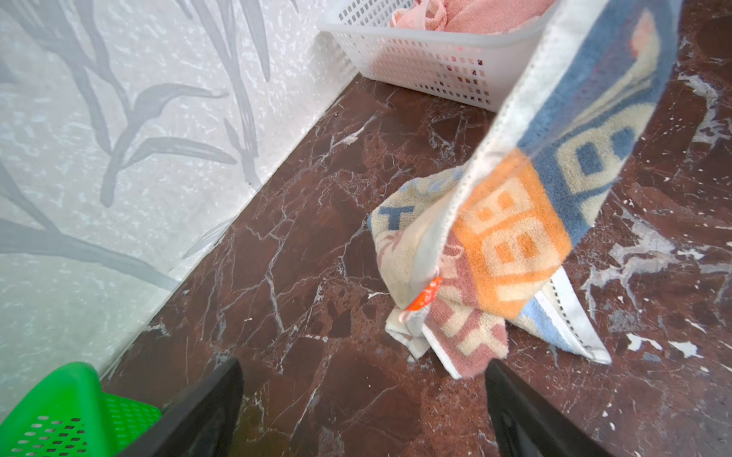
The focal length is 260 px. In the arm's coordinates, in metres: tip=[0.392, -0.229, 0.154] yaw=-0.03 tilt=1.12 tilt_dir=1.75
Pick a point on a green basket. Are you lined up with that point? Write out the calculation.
Green basket: at (67, 419)
Where the gripper would land if lowered vertically: (434, 399)
Error right in the image ≈ -0.355 m
Error up in the image ≈ -0.009 m
Image right, in the arm's axes = (cos(yaw), sin(yaw)) = (cos(-0.03), sin(-0.03)) = (1.000, -0.030)
Image up, in the arm's axes = (-sin(yaw), cos(yaw)) = (0.030, 1.000)
Move = error right × image right + error up × image up = -0.355 × (1.000, -0.030) + (-0.009) × (0.030, 1.000) = (-0.355, 0.002) m
New position = tip + move = (0.392, -0.229) + (-0.355, 0.002) = (0.037, -0.227) m
Distance to move = √((-0.355)² + 0.002²) = 0.355 m
Lined up (within 0.02 m)? 0.355 ≥ 0.02, so no
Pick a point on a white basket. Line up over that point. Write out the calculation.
White basket: at (463, 67)
Where the gripper would land if lowered vertically: (434, 399)
Error right in the image ≈ 0.092 m
Error up in the image ≈ 0.282 m
Image right, in the arm's axes = (cos(yaw), sin(yaw)) = (cos(-0.03), sin(-0.03)) = (1.000, -0.030)
Image up, in the arm's axes = (-sin(yaw), cos(yaw)) = (0.030, 1.000)
Move = error right × image right + error up × image up = 0.092 × (1.000, -0.030) + 0.282 × (0.030, 1.000) = (0.100, 0.279) m
New position = tip + move = (0.392, -0.229) + (0.100, 0.279) = (0.492, 0.050) m
Distance to move = √(0.100² + 0.279²) = 0.296 m
Lined up before moving (within 0.02 m)? 0.296 ≥ 0.02, so no
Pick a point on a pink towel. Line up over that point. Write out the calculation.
Pink towel: at (469, 16)
Where the gripper would land if lowered vertically: (434, 399)
Error right in the image ≈ 0.119 m
Error up in the image ≈ 0.373 m
Image right, in the arm's axes = (cos(yaw), sin(yaw)) = (cos(-0.03), sin(-0.03)) = (1.000, -0.030)
Image up, in the arm's axes = (-sin(yaw), cos(yaw)) = (0.030, 1.000)
Move = error right × image right + error up × image up = 0.119 × (1.000, -0.030) + 0.373 × (0.030, 1.000) = (0.130, 0.369) m
New position = tip + move = (0.392, -0.229) + (0.130, 0.369) = (0.522, 0.140) m
Distance to move = √(0.130² + 0.369²) = 0.391 m
Lined up before moving (within 0.02 m)? 0.391 ≥ 0.02, so no
